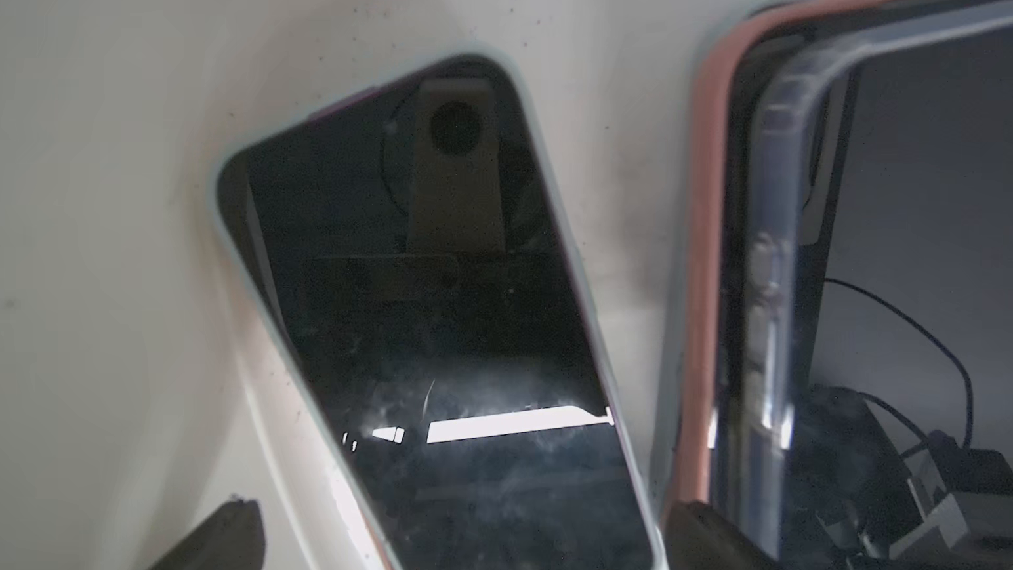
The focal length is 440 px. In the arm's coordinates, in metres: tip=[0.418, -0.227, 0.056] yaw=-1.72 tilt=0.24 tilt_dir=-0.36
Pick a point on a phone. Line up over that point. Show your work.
Phone: pixel (420, 326)
Going straight down, the gripper lands at: (442, 417)
Error right in the picture ≈ -0.006 m
Error up in the picture ≈ 0.026 m
Picture right, in the arm's axes = (cos(yaw), sin(yaw)) = (cos(-1.72), sin(-1.72)) = (-0.149, -0.989)
Picture up, in the arm's axes = (-sin(yaw), cos(yaw)) = (0.989, -0.149)
Move = error right * picture right + error up * picture up = -0.006 * (-0.149, -0.989) + 0.026 * (0.989, -0.149) = (0.027, 0.002) m
Goal = tip + move = (0.418, -0.227) + (0.027, 0.002) = (0.445, -0.225) m
Length of the move = sqrt(0.027^2 + 0.002^2) = 0.027 m
Lined up already (within 0.02 m)? 0.027 >= 0.02, so no
